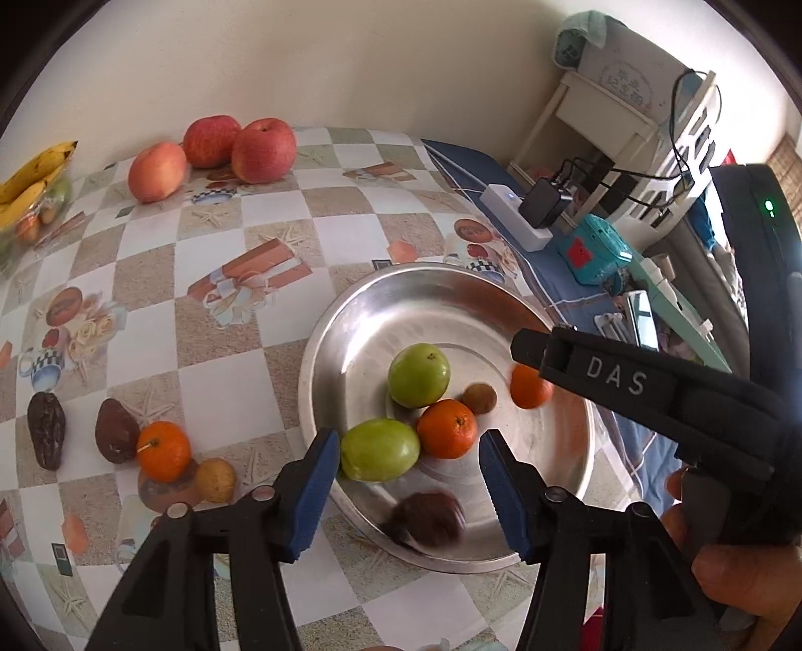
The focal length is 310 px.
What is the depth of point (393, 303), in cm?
23.2
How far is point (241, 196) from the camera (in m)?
0.249
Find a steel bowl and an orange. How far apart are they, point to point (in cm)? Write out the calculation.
Steel bowl: at (438, 304), depth: about 25.3 cm
Orange: at (446, 425), depth: about 17.8 cm
Offset across the image: about 8.4 cm
Depth offset = 25.3 - 17.8 = 7.5 cm
Straight-line distance = sqrt(offset across the image^2 + depth offset^2) = sqrt(8.4^2 + 7.5^2) = 11.3 cm
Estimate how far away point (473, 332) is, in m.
0.259
